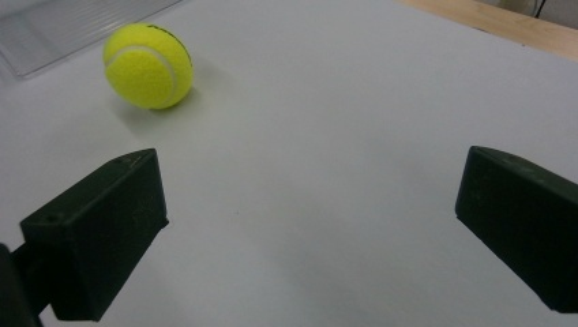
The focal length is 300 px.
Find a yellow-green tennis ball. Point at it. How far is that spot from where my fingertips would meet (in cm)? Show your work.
Where the fingertips would meet: pixel (311, 186), depth ≈ 11.2 cm
Yellow-green tennis ball: pixel (145, 55), depth ≈ 21.1 cm
Forward = object depth - fingertip depth = 21.1 - 11.2 = 9.9 cm
Right of the fingertips ≈ -11.1 cm
Down from the fingertips ≈ -8.7 cm
Distance = √(forward² + right² + down²) = √(9.9² + (-11.1)² + (-8.7)²) = 17.2 cm
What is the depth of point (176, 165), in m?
0.223
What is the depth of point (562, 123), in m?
0.214
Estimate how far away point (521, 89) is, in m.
0.237
